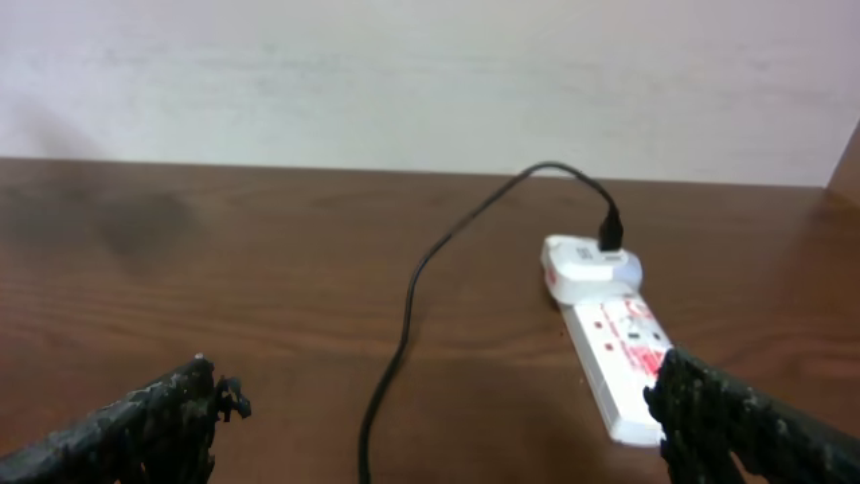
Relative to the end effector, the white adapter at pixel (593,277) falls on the right.
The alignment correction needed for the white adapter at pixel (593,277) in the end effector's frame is 127 mm to the right and 94 mm down.
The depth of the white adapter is 334 mm.
